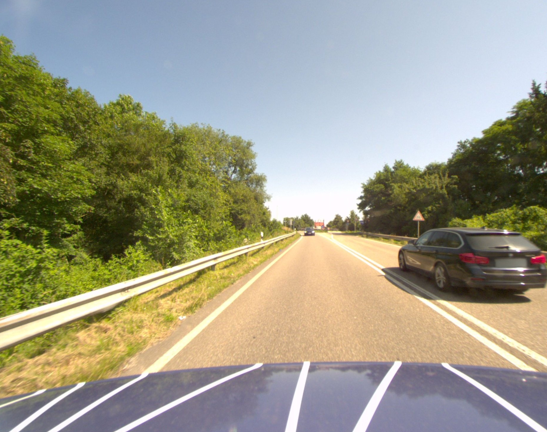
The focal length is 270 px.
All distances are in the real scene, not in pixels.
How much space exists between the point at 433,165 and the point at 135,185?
128 feet

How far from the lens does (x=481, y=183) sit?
93.7ft

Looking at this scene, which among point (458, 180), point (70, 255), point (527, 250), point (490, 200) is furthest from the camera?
point (458, 180)

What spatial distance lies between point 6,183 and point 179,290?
7.76 metres

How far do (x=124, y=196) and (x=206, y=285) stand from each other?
12286mm

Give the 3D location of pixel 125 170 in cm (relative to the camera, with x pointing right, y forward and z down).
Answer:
(-976, 1982, -301)

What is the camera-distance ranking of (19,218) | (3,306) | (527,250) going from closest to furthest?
(527,250), (3,306), (19,218)

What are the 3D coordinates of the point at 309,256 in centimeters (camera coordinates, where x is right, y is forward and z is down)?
(208, 1457, 225)

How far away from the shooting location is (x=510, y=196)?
90.8 ft

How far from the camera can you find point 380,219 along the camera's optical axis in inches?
1765

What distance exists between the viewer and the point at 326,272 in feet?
30.9

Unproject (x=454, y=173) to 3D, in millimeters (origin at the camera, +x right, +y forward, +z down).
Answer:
(23555, 32522, -5464)

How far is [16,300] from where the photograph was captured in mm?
5954

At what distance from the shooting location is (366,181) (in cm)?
5958

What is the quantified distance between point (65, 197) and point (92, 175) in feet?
7.22

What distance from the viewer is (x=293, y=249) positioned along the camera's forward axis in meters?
19.5

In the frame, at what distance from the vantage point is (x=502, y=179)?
27631mm

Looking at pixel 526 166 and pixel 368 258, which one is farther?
pixel 526 166

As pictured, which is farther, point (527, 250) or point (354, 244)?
point (354, 244)

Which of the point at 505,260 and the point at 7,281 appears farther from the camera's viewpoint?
the point at 7,281

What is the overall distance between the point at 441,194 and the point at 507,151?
983 centimetres

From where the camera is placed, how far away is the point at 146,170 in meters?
19.3

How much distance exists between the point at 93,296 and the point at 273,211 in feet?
168
